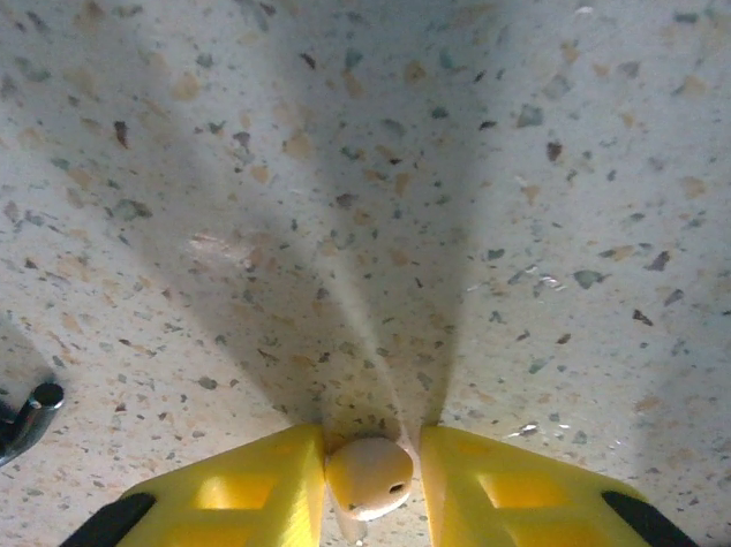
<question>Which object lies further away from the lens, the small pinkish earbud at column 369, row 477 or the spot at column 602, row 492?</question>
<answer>That would be the small pinkish earbud at column 369, row 477.</answer>
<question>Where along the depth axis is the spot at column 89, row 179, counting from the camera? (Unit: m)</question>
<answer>0.068 m or so.</answer>
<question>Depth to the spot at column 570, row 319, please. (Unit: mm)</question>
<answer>Its depth is about 72 mm.</answer>
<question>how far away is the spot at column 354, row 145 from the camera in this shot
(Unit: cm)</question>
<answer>It's roughly 6.2 cm from the lens.</answer>
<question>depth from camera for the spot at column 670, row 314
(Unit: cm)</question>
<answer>I'd estimate 7.0 cm.</answer>
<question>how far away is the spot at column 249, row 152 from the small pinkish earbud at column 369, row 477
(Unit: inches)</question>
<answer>Looks like 2.4 in.</answer>
